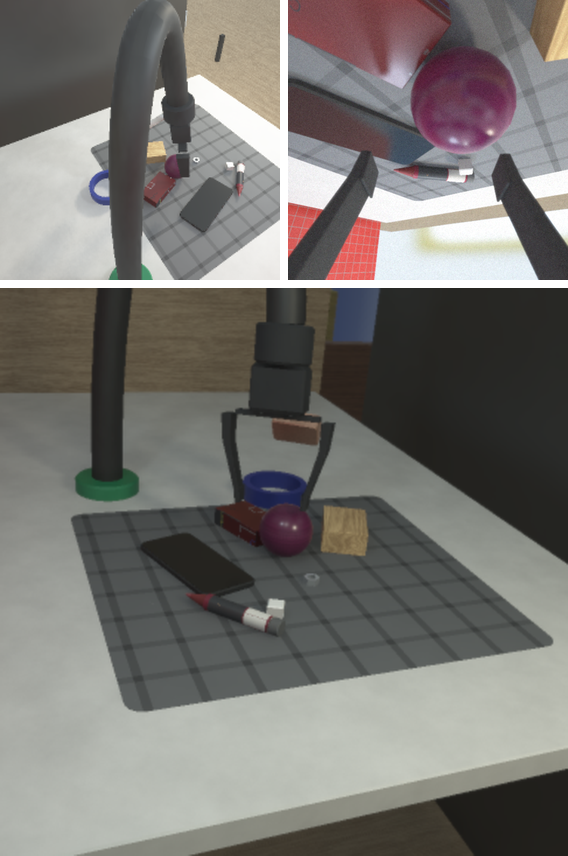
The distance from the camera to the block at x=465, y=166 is 26.0 cm.
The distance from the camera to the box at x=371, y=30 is 10.0 cm.
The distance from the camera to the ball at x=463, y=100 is 9.7 cm.
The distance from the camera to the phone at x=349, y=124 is 19.0 cm.
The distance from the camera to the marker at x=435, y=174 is 27.8 cm.
